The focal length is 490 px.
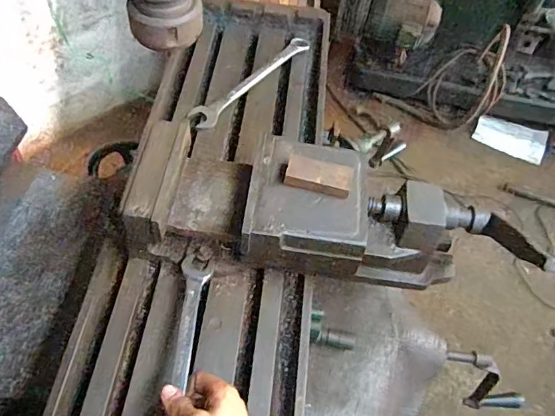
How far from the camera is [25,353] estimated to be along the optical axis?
0.686 metres

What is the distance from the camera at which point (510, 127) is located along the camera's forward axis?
2.032 m

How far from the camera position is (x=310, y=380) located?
0.692 metres

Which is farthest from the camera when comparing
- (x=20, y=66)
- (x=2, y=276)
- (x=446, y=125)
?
(x=446, y=125)

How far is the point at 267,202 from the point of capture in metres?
0.537

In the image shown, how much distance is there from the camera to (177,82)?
31.03 inches

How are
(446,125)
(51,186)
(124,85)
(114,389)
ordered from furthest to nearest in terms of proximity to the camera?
(446,125), (124,85), (51,186), (114,389)

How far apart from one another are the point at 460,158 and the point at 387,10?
23.94 inches

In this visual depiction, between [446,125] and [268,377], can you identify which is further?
[446,125]

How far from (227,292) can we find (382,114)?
1667 millimetres

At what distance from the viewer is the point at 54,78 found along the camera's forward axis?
5.470 ft

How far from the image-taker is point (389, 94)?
6.736 ft

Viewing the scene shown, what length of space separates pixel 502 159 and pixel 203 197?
5.858 ft

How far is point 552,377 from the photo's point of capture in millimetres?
1506

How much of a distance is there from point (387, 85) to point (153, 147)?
1.627m

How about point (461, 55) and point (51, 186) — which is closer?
point (51, 186)

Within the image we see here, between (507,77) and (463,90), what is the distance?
189 mm

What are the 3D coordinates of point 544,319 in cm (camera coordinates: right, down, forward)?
(84.1, 35.1, 160.1)

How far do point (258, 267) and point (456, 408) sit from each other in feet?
3.671

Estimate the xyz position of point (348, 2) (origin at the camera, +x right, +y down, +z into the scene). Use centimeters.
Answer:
(26.3, -76.1, 184.8)

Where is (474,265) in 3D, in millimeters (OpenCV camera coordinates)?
(649, 190, 1666)

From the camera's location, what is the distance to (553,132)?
1972 mm

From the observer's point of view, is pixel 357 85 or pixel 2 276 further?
pixel 357 85
